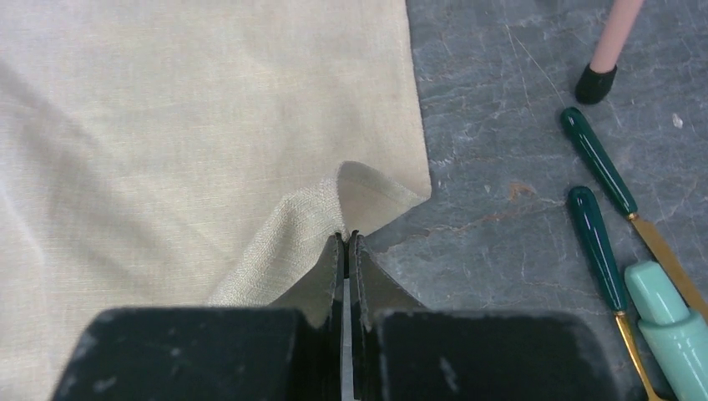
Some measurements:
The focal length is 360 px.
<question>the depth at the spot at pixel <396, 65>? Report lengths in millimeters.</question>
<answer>It's 256 millimeters away.</answer>
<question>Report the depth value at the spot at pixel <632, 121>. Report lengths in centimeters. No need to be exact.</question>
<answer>Looks like 25 centimeters.</answer>
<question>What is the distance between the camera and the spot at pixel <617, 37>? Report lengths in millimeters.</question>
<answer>Roughly 210 millimeters from the viewpoint.</answer>
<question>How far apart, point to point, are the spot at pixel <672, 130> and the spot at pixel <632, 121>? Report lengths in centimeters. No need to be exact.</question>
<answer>Best guess: 3 centimeters.</answer>
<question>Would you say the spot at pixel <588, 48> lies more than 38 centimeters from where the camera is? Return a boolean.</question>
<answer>False</answer>
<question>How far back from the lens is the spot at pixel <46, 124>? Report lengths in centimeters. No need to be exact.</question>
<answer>25 centimeters.</answer>
